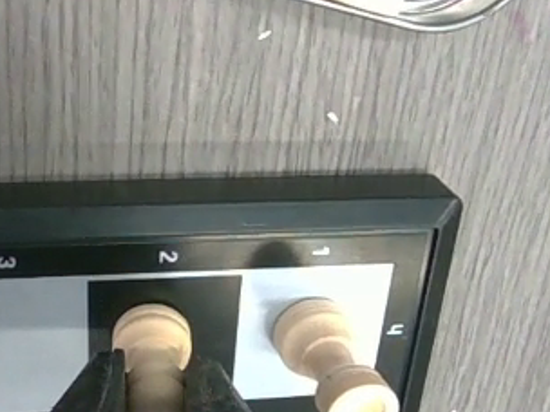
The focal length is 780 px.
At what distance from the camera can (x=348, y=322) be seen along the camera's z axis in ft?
0.55

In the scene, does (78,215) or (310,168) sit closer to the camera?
(78,215)

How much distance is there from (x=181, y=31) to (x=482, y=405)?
5.13 inches

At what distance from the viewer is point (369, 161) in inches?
7.04

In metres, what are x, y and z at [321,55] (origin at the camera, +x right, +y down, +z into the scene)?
(0.009, -0.030, 0.166)

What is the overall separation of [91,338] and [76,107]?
0.155 ft

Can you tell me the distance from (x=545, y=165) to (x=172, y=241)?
9.1 cm

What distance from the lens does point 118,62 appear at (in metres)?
0.15

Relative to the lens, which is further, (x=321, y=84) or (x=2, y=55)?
(x=321, y=84)

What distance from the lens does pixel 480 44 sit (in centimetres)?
17.5

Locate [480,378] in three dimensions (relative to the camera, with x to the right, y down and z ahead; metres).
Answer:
(0.053, 0.046, 0.213)

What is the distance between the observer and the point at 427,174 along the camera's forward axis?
0.18 meters

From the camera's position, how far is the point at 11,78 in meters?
0.15

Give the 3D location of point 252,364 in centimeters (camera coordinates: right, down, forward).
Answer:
(-0.5, 3.5, 17.0)

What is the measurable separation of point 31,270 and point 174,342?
32 millimetres

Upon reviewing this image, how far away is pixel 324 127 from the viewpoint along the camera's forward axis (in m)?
0.17

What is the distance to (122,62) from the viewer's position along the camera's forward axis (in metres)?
0.15

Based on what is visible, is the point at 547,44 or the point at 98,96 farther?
the point at 547,44

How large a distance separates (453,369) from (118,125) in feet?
0.36

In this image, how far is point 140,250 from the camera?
153mm
